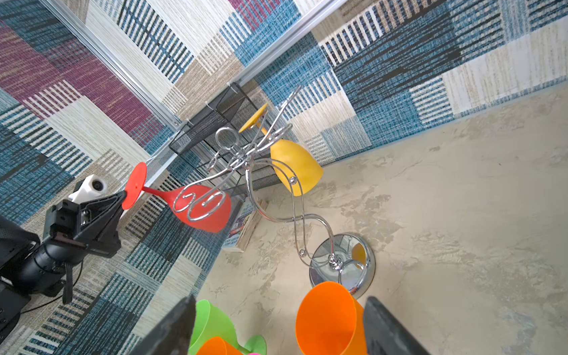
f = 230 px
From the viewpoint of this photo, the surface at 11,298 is 298 mm away.
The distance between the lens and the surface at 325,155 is 805 mm.
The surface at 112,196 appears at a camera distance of 371 mm.
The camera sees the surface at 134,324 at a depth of 682 mm.
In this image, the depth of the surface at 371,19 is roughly 524 mm.
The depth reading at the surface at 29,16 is 669 mm.
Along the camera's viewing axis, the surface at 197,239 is 900 mm out.
